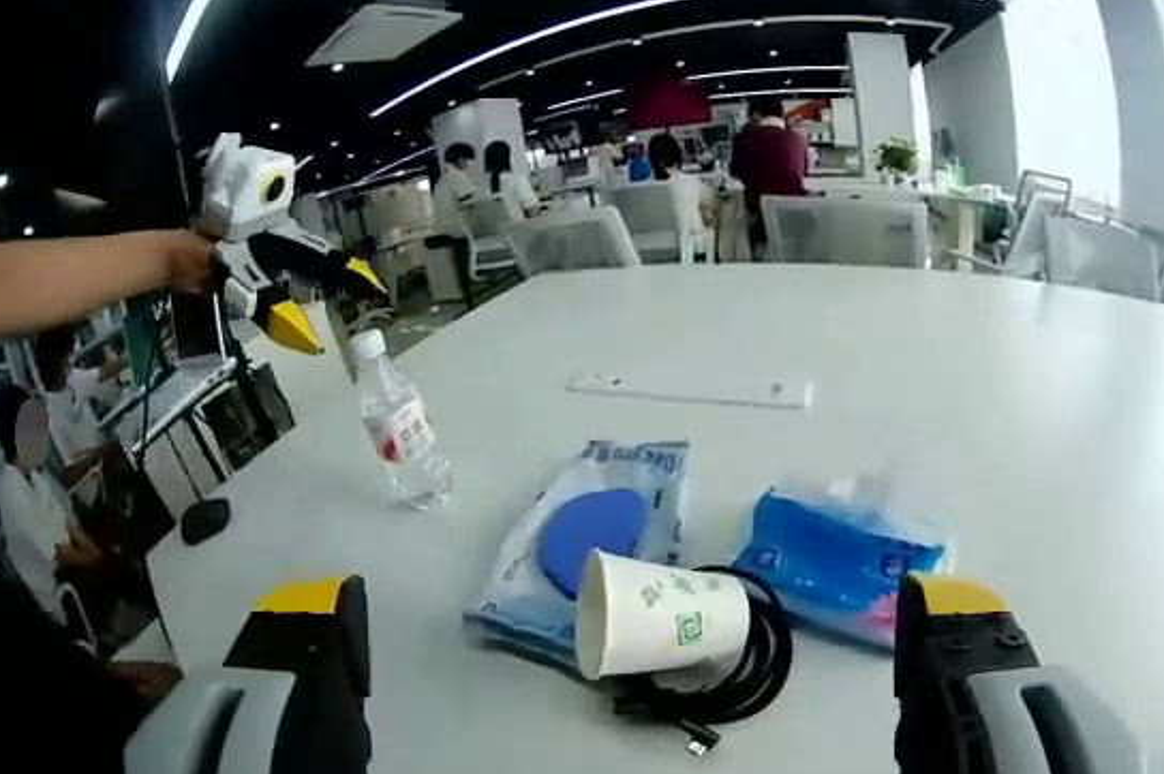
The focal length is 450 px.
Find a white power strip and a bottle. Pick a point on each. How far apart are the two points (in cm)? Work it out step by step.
White power strip: pixel (788, 394), depth ≈ 52.9 cm
Bottle: pixel (394, 413), depth ≈ 37.3 cm
Offset in the image plane ≈ 41.1 cm
Depth offset = 52.9 - 37.3 = 15.6 cm
Straight-line distance = sqrt(offset in the image plane^2 + depth offset^2) = sqrt(41.1^2 + 15.6^2) = 44.0 cm
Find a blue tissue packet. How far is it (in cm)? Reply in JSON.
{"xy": [831, 554], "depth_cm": 26.3}
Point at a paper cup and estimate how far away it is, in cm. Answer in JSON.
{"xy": [647, 616], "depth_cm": 21.4}
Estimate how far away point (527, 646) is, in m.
0.275
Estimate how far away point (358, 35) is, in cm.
261.1
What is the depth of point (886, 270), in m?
0.930
